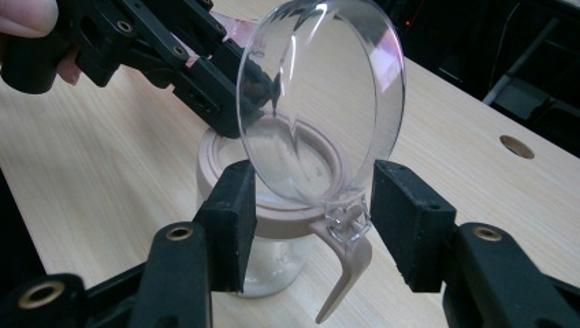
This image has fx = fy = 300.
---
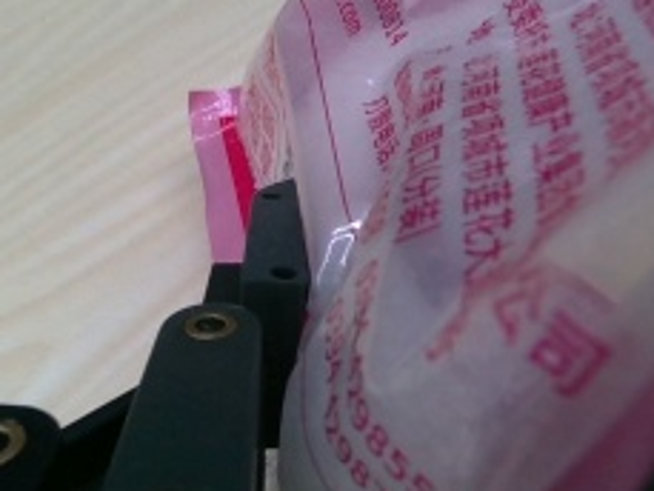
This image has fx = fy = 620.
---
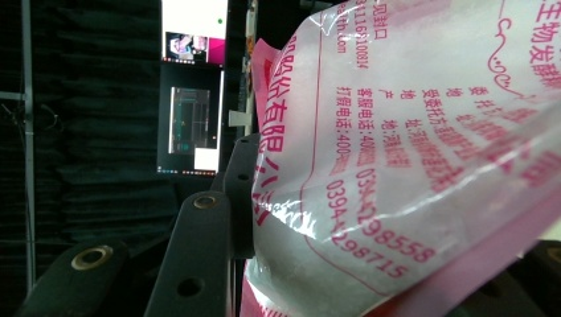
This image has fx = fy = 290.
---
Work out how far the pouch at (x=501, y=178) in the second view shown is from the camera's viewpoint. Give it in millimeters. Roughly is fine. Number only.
64
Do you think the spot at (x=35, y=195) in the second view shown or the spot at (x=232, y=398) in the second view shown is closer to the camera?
spot at (x=232, y=398) in the second view shown
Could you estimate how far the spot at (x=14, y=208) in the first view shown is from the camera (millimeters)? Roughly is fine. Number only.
202
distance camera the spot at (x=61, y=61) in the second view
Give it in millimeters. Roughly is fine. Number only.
232
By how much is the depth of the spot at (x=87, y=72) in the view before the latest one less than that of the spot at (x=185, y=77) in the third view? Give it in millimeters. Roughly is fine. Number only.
1475
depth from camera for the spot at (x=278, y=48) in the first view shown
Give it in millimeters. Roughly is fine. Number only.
91
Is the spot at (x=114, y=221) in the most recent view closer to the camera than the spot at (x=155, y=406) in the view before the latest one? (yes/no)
no
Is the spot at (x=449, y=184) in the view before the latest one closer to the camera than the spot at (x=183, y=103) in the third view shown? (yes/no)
yes
